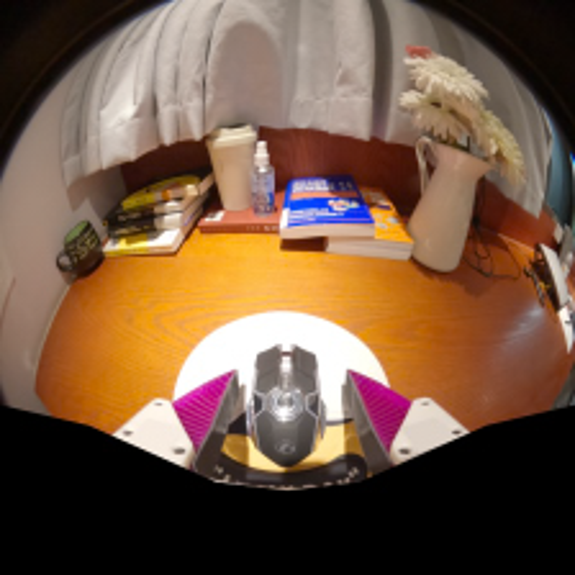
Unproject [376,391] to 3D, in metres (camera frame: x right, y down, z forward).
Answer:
(0.052, 0.062, 0.116)

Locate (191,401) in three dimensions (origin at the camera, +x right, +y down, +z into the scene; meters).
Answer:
(-0.054, 0.064, 0.104)

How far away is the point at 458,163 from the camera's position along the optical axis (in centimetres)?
21.2

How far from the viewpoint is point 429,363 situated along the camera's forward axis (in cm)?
22.4

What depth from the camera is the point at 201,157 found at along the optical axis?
16.95 inches

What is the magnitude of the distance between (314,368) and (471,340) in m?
0.245

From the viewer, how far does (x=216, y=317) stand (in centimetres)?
27.7

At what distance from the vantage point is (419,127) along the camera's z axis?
200 mm

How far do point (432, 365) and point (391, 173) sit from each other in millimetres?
424

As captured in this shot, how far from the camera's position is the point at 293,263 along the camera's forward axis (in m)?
0.343

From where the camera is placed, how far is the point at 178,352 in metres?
0.239

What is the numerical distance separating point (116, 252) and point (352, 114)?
1.651ft

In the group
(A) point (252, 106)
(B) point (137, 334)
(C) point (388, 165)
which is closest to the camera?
(B) point (137, 334)

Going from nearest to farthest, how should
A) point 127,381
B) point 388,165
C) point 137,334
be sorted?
point 127,381
point 137,334
point 388,165

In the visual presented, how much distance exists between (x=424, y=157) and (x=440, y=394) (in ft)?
1.312

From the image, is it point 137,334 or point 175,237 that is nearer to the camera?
point 137,334

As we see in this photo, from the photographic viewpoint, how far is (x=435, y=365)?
0.221 metres

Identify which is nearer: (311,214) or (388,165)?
(311,214)

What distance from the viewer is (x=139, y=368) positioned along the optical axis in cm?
22.0

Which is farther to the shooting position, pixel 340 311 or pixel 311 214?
pixel 311 214

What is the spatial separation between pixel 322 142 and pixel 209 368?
1.516ft

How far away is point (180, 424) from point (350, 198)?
400mm

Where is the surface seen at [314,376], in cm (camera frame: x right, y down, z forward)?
(2.4, 8.3, 19.6)
